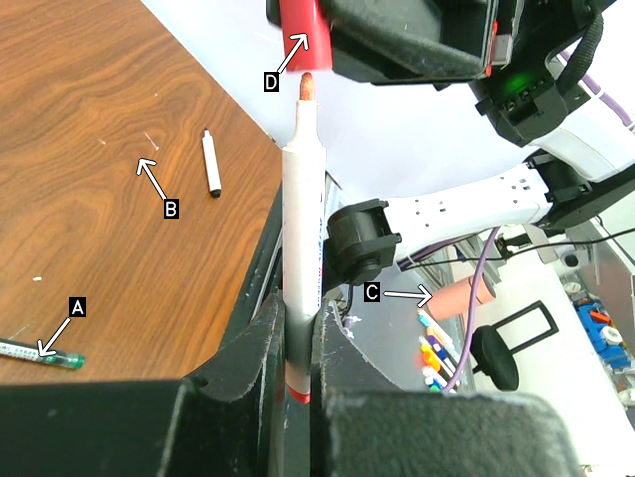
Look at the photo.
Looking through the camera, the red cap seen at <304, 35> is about 10 cm away.
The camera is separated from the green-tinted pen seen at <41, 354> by 26 cm.
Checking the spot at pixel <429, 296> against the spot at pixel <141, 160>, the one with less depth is the spot at pixel <141, 160>.
